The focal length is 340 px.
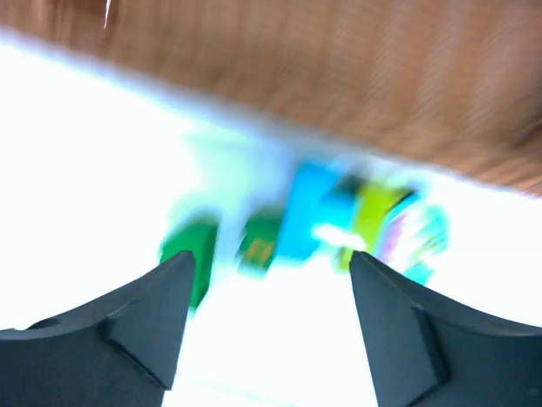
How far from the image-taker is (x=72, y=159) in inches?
10.02

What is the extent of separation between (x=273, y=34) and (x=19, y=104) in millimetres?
190

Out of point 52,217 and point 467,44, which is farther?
point 52,217

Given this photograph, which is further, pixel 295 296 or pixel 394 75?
pixel 295 296

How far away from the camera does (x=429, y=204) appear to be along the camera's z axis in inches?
7.39

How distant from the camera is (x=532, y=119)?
185 mm

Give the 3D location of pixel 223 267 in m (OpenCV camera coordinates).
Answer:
(-0.036, 0.049, 0.261)

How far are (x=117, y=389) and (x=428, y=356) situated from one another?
0.231ft

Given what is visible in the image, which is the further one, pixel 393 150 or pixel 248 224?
pixel 248 224

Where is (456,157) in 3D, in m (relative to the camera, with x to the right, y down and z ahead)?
(0.083, -0.021, 0.152)

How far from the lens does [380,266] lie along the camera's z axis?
11.8 cm

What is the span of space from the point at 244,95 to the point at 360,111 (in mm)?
53

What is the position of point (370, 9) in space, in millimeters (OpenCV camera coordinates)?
(54, -106, 186)

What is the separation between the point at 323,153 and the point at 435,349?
0.535ft

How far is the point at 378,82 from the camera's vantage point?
19.6cm

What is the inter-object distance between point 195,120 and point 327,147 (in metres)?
0.09

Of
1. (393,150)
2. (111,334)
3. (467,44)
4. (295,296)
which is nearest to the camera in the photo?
(111,334)

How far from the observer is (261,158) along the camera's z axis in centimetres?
22.9

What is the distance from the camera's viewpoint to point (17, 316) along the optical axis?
31.9 cm

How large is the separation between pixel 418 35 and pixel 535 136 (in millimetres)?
84

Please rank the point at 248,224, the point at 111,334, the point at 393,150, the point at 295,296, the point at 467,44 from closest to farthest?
the point at 111,334 → the point at 393,150 → the point at 467,44 → the point at 248,224 → the point at 295,296

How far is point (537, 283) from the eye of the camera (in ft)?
0.73

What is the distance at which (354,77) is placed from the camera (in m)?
0.20
